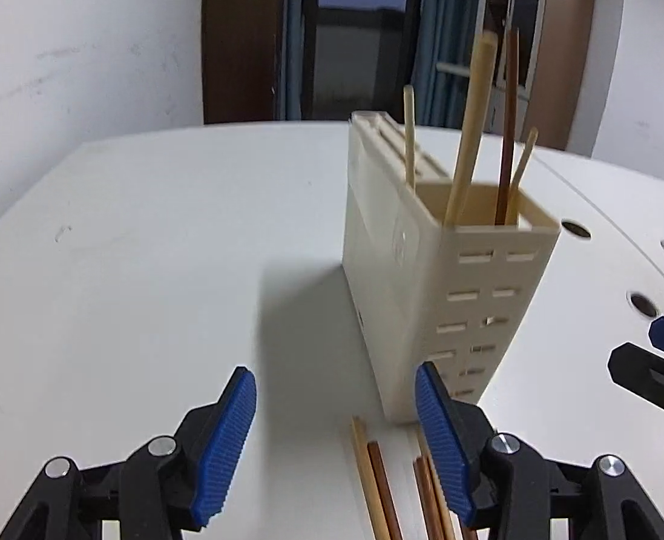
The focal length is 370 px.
Work out whether pixel (355, 267) or pixel (448, 149) is the more distant one. Reply in plain English.

Comparing how far pixel (355, 267) and pixel (448, 149) are from the camera, the farther is pixel (448, 149).

Please give distance of pixel (389, 233) from pixel (355, 267). Reply in plain English.

The real-world distance between pixel (389, 233) and pixel (355, 267) is approximately 112 mm.

Depth of pixel (601, 43) minus depth of pixel (389, 233)? Reply in plain English.

Depth-wise, pixel (601, 43) exceeds pixel (389, 233) by 1245 mm.

Say how much deeper pixel (243, 90) sits than pixel (158, 284). Reply in plain English.

From the viewpoint, pixel (243, 90) is farther than pixel (158, 284) by approximately 1661 mm.

Need depth of pixel (268, 43) from the camera. Reply in plain English.

The z-distance from the camera to pixel (268, 43) is 1845 mm.

